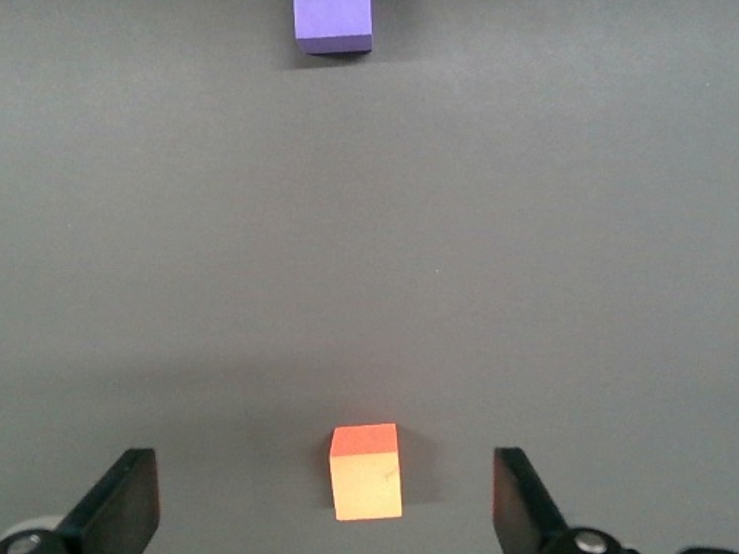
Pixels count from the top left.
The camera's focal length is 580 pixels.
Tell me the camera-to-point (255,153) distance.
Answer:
525 mm
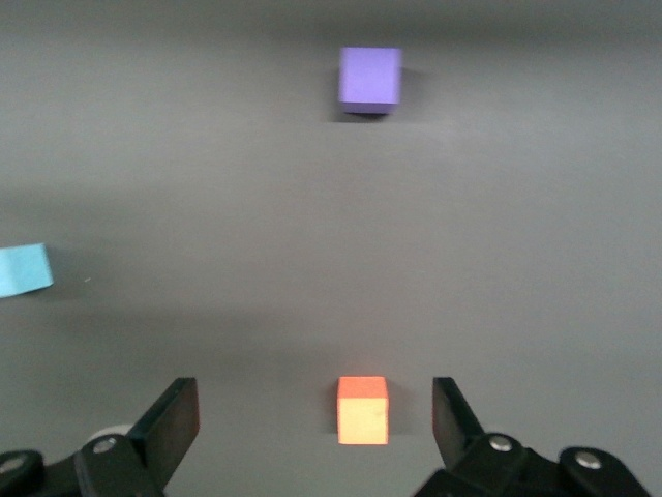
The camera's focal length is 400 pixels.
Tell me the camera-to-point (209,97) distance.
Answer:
517 mm
